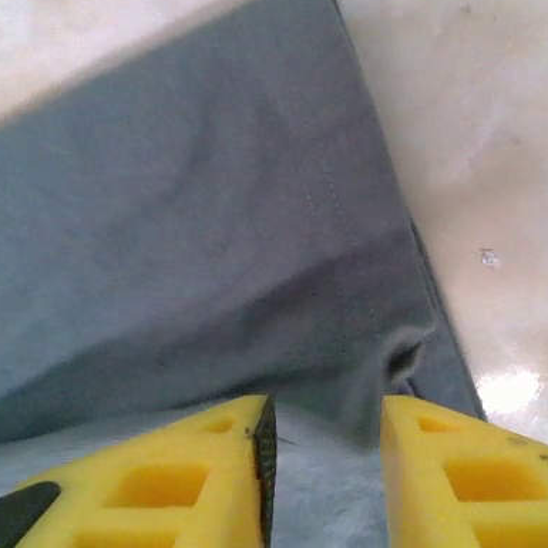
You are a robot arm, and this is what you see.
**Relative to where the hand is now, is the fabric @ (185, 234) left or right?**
left

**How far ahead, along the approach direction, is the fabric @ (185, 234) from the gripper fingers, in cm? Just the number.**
6

